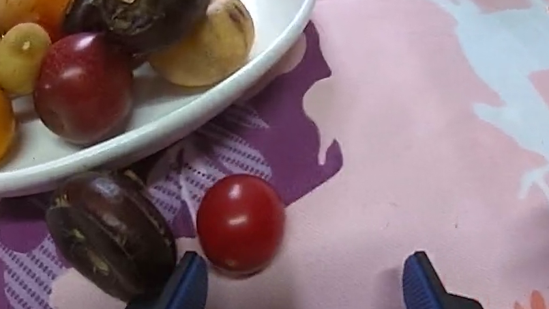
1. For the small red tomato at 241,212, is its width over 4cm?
No.
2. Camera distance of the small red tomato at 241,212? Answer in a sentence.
In this image, the depth of the small red tomato at 241,212 is roughly 118mm.
